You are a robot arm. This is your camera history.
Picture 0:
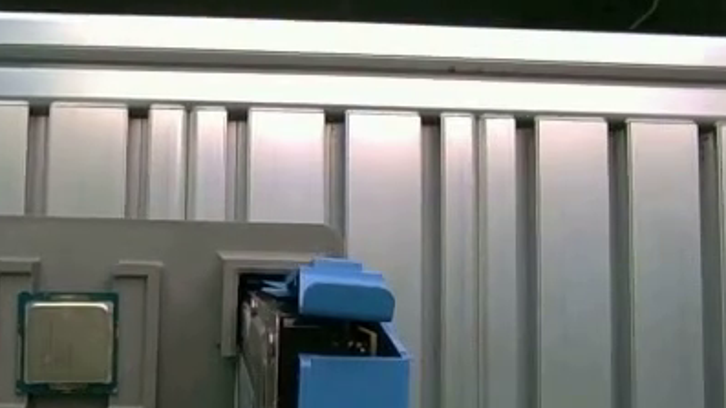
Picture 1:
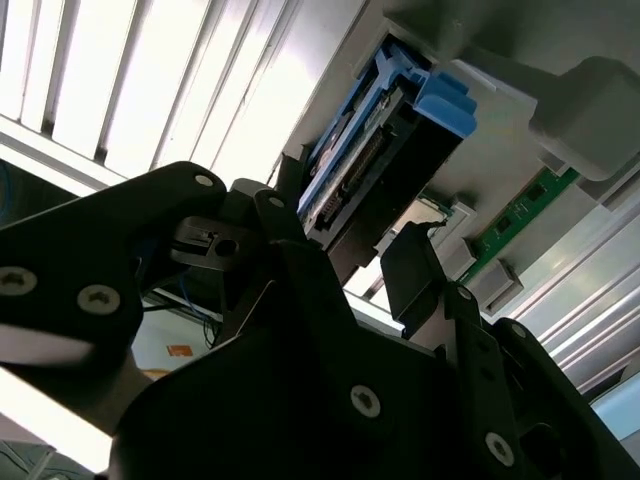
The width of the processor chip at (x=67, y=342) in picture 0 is 35 mm.
